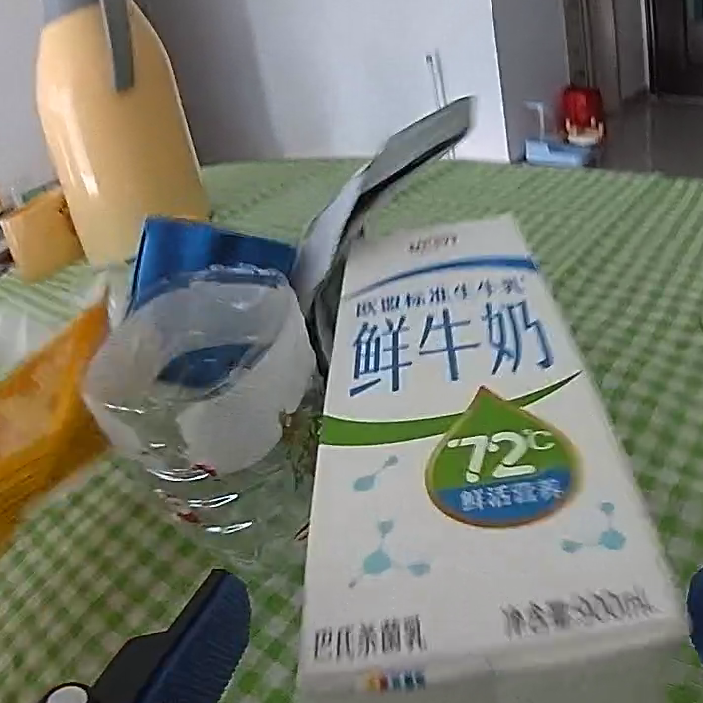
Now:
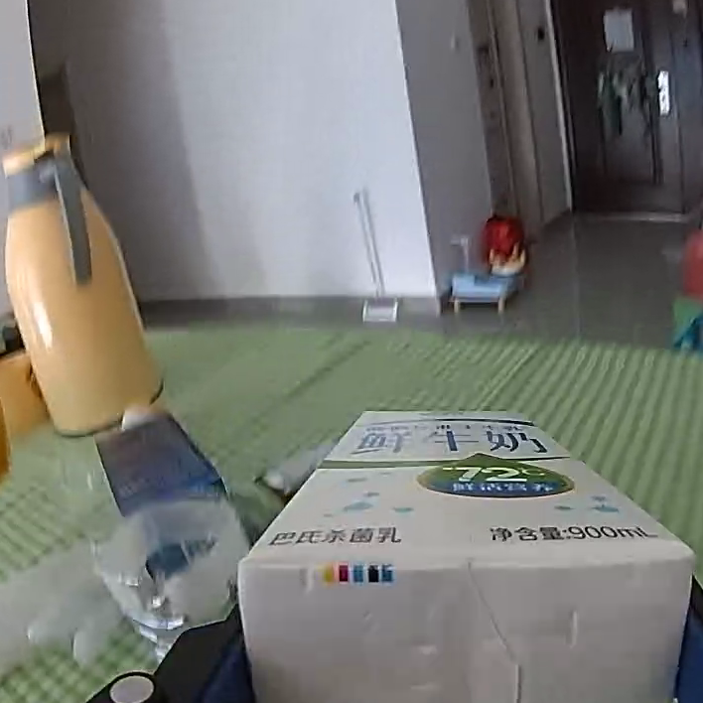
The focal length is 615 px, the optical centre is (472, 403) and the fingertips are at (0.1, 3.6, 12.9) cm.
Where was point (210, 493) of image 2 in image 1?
[263, 276]
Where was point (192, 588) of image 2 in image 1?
[221, 423]
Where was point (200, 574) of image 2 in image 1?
[237, 399]
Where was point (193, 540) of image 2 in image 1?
[231, 345]
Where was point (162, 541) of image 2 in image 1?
[185, 345]
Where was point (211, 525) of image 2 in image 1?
[261, 323]
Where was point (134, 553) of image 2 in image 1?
[142, 364]
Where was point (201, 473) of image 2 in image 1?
[251, 253]
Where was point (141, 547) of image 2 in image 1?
[153, 355]
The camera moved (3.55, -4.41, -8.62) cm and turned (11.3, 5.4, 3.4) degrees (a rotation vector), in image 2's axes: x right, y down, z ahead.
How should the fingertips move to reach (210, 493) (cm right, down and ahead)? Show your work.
Match in image 1: (263, 276)
Lens distortion: too large to triangulate
Depth: about 27.8 cm
Right of the camera: about -12.7 cm
Down from the camera: about 4.4 cm
From the fingertips = (right, down, depth) - fingertips = (-12.7, 4.4, 27.8) - (0.1, 3.6, 12.9) = (-12.8, 0.8, 14.9) cm
Would closing now pinch that exact spot? no
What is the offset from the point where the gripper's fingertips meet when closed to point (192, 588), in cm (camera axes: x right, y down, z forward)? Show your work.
Match in image 1: (221, 423)
Lens distortion: too large to triangulate
Depth: about 23.6 cm
Right of the camera: about -12.1 cm
Down from the camera: about 8.0 cm
From the fingertips = (right, down, depth) - fingertips = (-12.1, 8.0, 23.6) - (0.1, 3.6, 12.9) = (-12.2, 4.4, 10.7) cm
Would closing now pinch that exact spot? no
